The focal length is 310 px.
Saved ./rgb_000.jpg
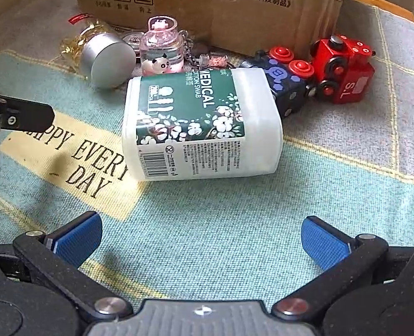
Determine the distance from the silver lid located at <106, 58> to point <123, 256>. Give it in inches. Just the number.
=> 5.4
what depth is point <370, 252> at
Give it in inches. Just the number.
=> 3.2
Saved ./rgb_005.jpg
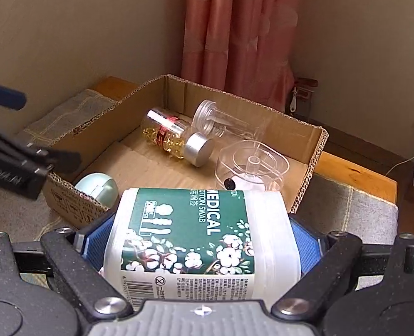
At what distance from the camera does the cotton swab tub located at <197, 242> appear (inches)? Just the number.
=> 4.2
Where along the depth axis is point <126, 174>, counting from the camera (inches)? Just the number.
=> 14.6
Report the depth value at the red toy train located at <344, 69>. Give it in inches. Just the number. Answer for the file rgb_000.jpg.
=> 7.9
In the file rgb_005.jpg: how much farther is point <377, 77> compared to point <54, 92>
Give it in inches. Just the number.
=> 25.8
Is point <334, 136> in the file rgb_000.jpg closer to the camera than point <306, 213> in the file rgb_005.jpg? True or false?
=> true
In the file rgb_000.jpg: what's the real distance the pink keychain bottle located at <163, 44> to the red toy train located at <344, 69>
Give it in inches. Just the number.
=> 5.2
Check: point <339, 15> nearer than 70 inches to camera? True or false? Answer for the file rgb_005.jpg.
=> true
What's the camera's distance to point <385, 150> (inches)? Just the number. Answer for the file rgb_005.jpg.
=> 51.7
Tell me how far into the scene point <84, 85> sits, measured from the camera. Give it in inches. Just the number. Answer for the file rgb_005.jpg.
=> 21.3
